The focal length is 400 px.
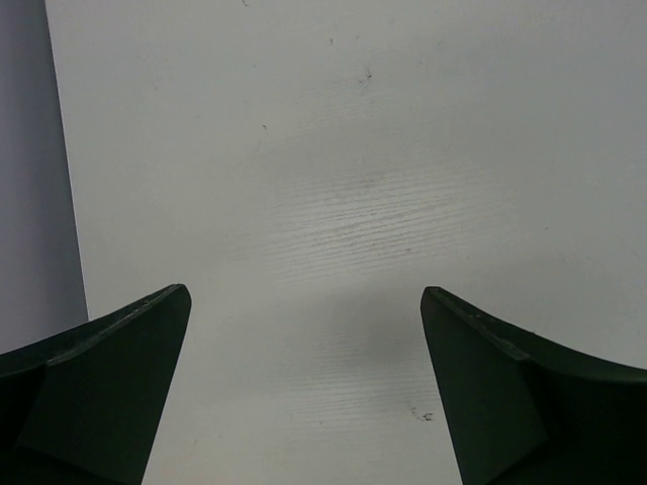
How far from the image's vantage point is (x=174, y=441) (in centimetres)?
34.0

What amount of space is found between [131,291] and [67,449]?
0.970ft

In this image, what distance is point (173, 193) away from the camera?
1.135 ft

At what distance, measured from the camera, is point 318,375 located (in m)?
0.319

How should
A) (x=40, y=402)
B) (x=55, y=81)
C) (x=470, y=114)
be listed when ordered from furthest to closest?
(x=55, y=81) > (x=470, y=114) > (x=40, y=402)

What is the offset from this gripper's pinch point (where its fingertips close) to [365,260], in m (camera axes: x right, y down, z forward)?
(0.042, -0.008, 0.166)

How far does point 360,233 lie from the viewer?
31.6 centimetres

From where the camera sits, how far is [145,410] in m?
0.113

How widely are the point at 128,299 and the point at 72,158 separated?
0.144 m

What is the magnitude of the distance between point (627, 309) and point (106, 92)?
465mm

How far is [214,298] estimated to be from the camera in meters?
0.337

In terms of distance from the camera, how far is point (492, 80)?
0.986ft

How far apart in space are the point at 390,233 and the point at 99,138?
27.8cm

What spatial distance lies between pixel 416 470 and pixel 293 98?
0.314m

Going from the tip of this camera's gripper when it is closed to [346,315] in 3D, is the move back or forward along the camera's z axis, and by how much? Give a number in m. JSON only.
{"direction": "forward", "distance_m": 0.167}

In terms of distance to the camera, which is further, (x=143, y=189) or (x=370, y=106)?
(x=143, y=189)

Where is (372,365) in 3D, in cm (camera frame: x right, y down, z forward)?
(4.2, 9.2, 31.2)

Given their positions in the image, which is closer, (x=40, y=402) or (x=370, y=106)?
(x=40, y=402)

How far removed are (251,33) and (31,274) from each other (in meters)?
0.284

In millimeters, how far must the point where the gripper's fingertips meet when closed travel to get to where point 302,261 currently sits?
175

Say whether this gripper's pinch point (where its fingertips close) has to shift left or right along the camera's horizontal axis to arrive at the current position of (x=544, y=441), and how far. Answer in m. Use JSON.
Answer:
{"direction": "right", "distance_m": 0.045}

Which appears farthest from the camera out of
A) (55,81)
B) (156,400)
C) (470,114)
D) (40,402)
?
(55,81)

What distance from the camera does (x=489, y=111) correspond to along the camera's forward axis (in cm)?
30.1

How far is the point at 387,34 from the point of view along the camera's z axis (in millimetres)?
316

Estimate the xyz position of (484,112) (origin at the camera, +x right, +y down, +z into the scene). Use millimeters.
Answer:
(127, -105, 301)

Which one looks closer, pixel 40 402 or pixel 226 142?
pixel 40 402

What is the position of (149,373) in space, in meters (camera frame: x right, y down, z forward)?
(-0.051, 0.037, 0.116)
